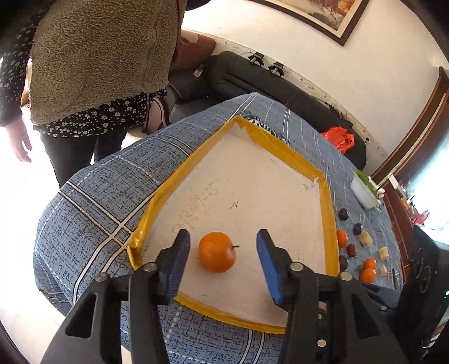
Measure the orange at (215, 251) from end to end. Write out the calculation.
Actual size ≈ 3.5 cm
Edges: (198, 247), (236, 257)
Size in pixels = √((236 − 198)² + (257 − 247)²) = 39 px
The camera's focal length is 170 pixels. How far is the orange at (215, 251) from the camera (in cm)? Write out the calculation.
Depth = focal length × actual size ÷ size in pixels = 170 × 3.5 ÷ 39 = 15.3 cm
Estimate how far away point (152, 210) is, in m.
0.13
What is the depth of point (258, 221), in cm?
22.4
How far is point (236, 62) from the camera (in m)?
1.28
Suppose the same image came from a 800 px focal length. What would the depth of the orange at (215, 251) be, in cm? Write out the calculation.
Depth = focal length × actual size ÷ size in pixels = 800 × 3.5 ÷ 39 = 71.8 cm
